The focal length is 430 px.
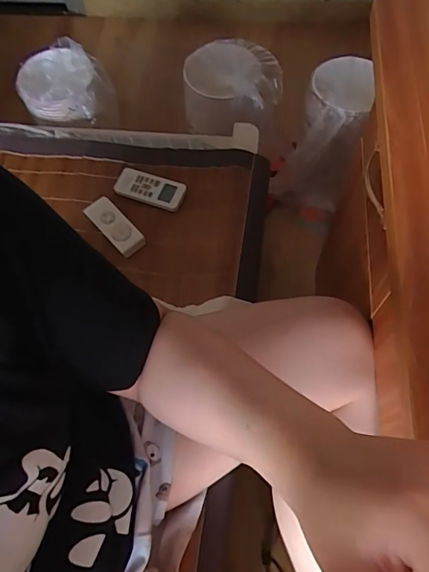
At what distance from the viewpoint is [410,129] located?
401mm

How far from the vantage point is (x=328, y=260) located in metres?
1.079

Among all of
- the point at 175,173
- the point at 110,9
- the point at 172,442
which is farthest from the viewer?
the point at 110,9

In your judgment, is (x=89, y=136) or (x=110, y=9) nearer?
(x=89, y=136)

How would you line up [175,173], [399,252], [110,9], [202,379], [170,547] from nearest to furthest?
[202,379] → [399,252] → [170,547] → [175,173] → [110,9]

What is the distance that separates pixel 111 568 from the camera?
0.407m

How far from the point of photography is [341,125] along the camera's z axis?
85.6 centimetres

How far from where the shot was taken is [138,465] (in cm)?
46.5

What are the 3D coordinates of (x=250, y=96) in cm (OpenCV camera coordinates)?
(7.0, -36.9, 84.4)

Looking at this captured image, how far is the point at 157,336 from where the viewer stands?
14.65 inches

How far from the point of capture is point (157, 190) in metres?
0.773

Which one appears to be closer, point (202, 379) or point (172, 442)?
point (202, 379)

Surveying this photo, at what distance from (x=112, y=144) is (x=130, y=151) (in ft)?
0.141

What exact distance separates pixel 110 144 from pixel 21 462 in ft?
2.238

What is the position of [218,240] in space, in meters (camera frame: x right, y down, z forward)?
(0.007, -0.077, 0.733)

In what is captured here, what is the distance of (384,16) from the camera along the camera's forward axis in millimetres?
455

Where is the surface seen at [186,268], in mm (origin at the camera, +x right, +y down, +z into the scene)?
(-47, -30, 736)

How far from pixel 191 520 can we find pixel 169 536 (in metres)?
0.034

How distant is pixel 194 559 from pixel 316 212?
0.784 m

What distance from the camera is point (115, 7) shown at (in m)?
1.401

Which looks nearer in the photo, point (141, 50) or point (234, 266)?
point (234, 266)

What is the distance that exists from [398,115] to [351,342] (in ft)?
0.769

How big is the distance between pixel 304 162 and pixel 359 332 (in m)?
0.527
